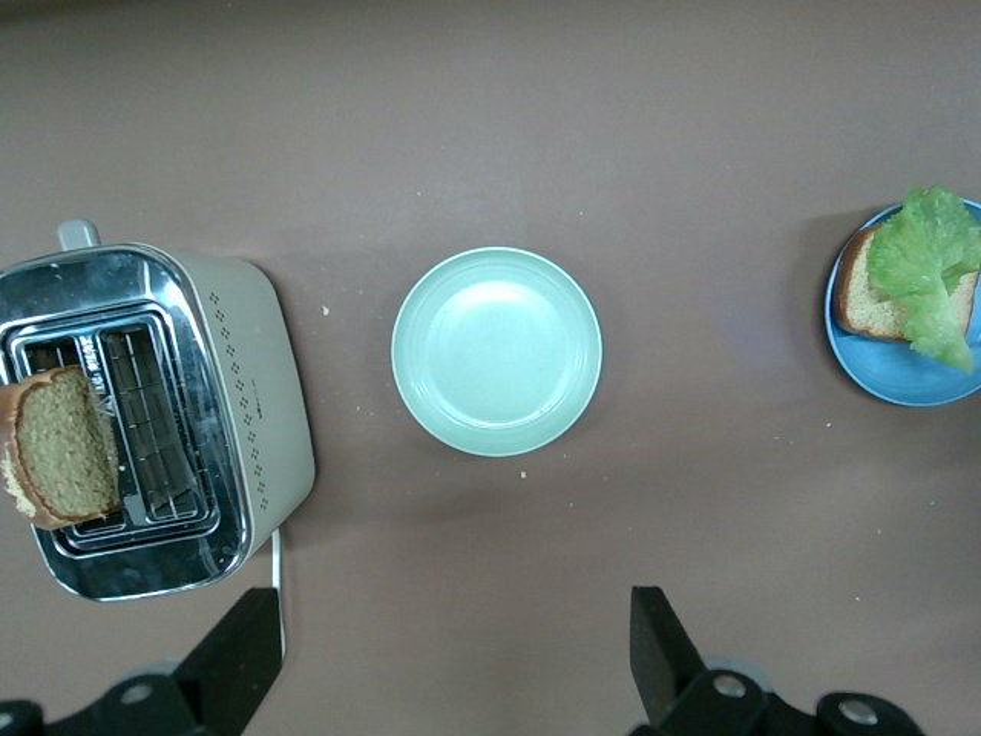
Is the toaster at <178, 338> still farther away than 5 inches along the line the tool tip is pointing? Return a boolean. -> True
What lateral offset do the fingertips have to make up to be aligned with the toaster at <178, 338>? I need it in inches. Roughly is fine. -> Left: 8 inches.
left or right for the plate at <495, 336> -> Right.
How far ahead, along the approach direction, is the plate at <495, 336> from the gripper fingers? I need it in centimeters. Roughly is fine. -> 42 centimeters.
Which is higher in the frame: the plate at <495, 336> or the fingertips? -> The plate at <495, 336>.
